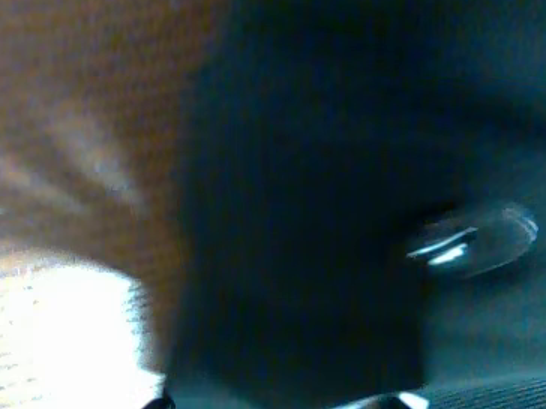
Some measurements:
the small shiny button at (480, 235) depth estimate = 13.5 cm
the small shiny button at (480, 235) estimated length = 3.7 cm
